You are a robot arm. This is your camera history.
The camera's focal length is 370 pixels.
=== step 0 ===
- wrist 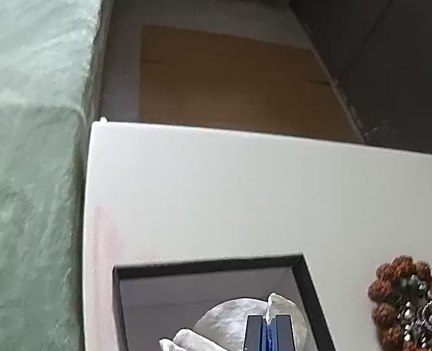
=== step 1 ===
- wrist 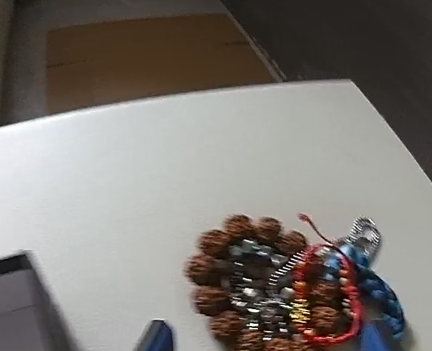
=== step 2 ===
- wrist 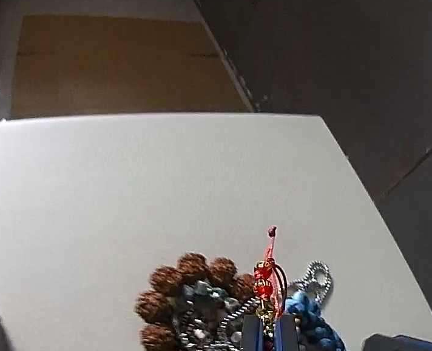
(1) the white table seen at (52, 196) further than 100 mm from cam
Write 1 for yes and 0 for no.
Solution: 1
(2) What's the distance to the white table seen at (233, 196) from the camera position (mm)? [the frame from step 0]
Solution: 293 mm
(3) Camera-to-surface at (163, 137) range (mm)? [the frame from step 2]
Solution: 305 mm
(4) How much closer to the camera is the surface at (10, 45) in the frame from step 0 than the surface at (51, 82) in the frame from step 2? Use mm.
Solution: 586 mm
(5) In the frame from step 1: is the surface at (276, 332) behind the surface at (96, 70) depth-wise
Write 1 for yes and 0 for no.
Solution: 0
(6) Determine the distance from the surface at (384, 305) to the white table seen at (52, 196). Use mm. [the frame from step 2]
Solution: 266 mm
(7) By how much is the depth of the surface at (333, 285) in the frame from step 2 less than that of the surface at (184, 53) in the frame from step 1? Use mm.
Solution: 898 mm
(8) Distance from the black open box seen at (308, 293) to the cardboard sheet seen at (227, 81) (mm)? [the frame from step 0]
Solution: 1038 mm
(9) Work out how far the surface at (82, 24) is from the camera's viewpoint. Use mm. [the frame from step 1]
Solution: 1209 mm
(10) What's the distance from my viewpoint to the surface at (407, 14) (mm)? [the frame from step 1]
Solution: 661 mm
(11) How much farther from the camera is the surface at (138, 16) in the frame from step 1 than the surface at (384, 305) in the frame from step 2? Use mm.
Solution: 1027 mm
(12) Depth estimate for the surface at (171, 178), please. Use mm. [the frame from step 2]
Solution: 281 mm
